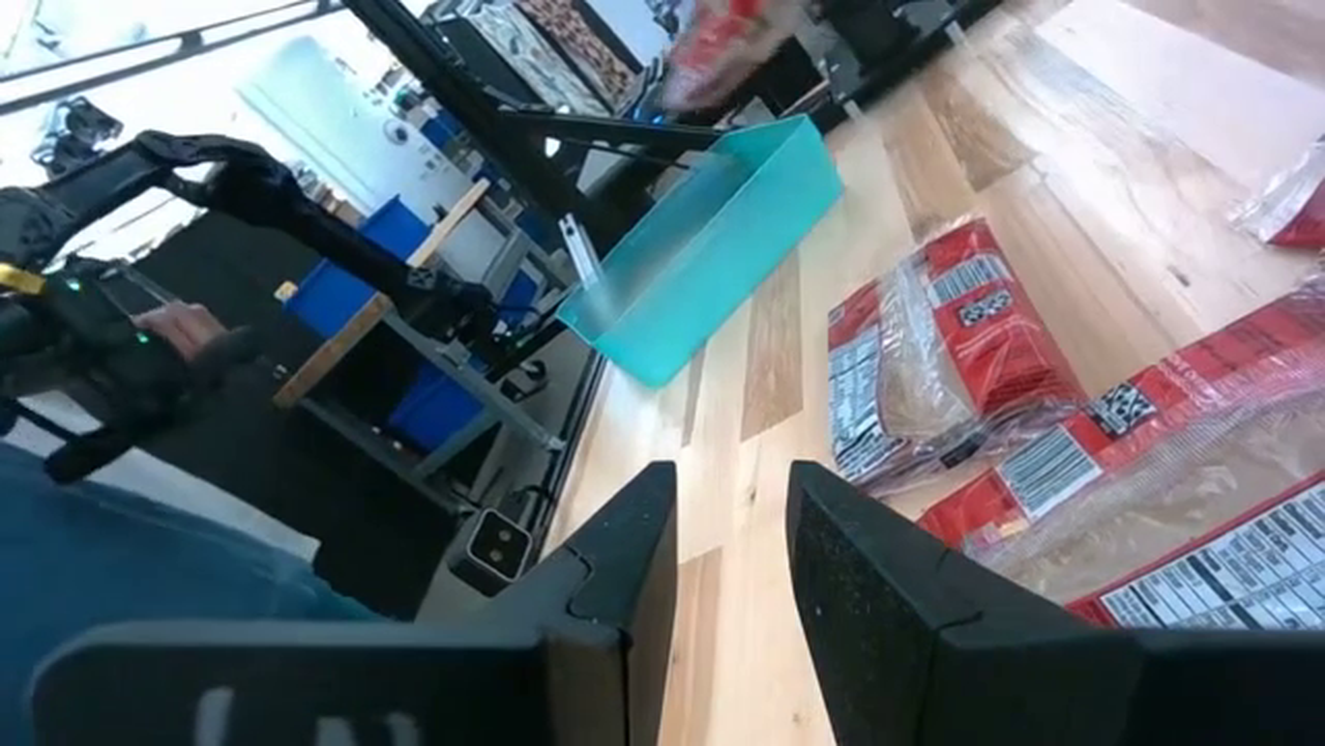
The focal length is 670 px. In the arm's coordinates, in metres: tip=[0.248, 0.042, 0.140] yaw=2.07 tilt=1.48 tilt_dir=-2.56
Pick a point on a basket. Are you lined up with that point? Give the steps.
Basket: at (704, 239)
Going straight down, the gripper lands: below the image
Gap right in the image ~ -0.041 m
Gap up in the image ~ 0.426 m
Image right, in the arm's axes = (cos(yaw), sin(yaw)) = (cos(2.07), sin(2.07)) = (-0.479, 0.878)
Image up, in the arm's axes = (-sin(yaw), cos(yaw)) = (-0.878, -0.479)
Move = gap right * image right + gap up * image up = -0.041 * (-0.479, 0.878) + 0.426 * (-0.878, -0.479) = (-0.354, -0.240) m
New position = tip + move = (0.248, 0.042) + (-0.354, -0.240) = (-0.106, -0.198) m
Length of the move = sqrt((-0.354)**2 + (-0.240)**2) = 0.428 m
Lined up (within 0.02 m)? 0.428 >= 0.02, so no
